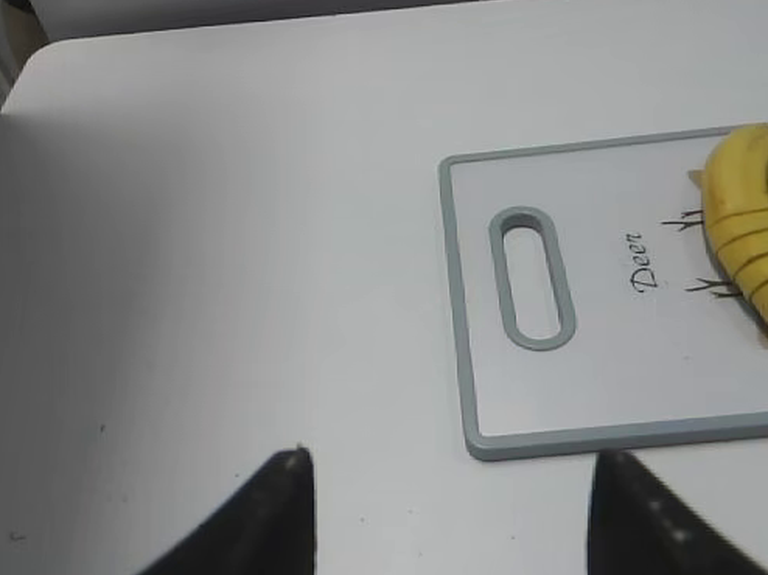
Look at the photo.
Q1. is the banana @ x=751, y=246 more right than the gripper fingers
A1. yes

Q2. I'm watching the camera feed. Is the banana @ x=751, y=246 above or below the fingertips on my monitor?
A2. above

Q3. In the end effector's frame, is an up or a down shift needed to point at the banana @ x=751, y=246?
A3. down

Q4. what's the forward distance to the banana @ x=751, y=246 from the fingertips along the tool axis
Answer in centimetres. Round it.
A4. 29

